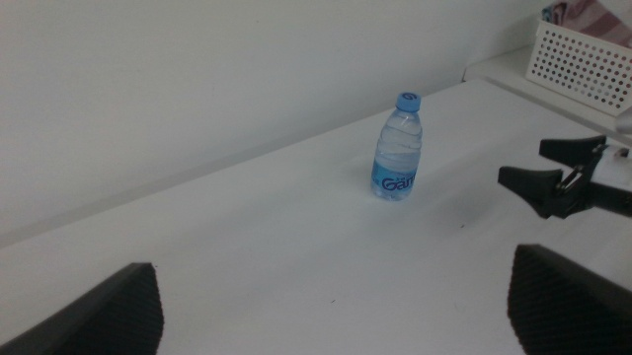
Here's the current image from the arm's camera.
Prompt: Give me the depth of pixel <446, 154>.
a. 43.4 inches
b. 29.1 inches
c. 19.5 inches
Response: b

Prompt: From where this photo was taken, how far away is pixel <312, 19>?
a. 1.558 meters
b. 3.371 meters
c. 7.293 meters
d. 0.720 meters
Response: d

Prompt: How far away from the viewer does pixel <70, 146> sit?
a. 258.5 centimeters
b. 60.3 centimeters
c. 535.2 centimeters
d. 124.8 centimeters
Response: b

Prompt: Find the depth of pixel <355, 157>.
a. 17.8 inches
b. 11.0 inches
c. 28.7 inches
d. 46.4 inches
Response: c

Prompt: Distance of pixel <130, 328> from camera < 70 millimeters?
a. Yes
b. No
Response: b

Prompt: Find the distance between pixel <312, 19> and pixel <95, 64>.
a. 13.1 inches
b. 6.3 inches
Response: a

